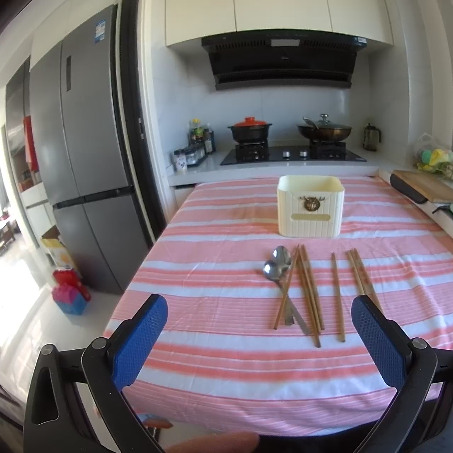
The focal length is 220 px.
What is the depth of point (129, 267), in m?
1.206
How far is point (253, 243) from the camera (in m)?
0.544
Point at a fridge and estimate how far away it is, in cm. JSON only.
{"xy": [88, 176], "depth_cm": 89.4}
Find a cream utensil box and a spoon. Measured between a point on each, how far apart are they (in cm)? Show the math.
Cream utensil box: pixel (310, 202), depth ≈ 49.4 cm
Spoon: pixel (273, 272), depth ≈ 42.9 cm
Gap across the image ≈ 17.5 cm
Depth gap = 49.4 − 42.9 = 6.5 cm
Total distance = √(gap across the image² + depth gap²) = √(17.5² + 6.5²) = 18.7 cm
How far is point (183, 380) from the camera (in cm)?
25.0
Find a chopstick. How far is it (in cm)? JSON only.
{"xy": [334, 261], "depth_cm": 46.1}
